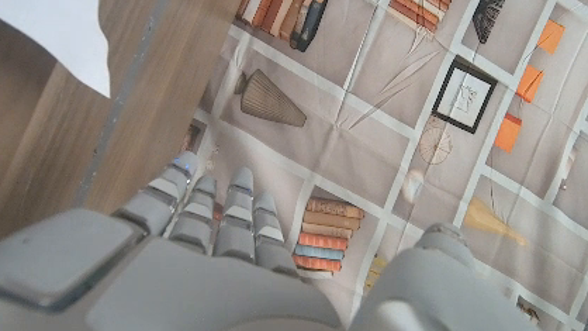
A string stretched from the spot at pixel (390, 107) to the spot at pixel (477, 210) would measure 10.0 inches.
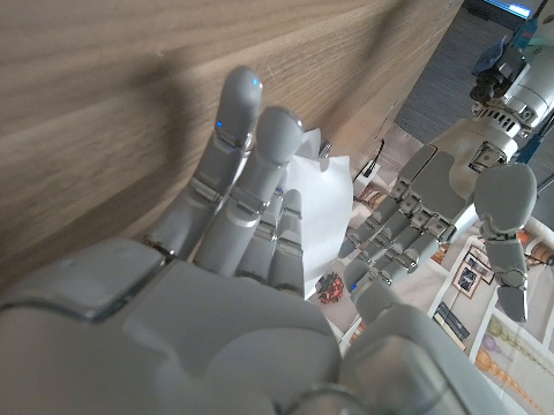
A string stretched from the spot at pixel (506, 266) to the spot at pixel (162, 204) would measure 10.2 inches.
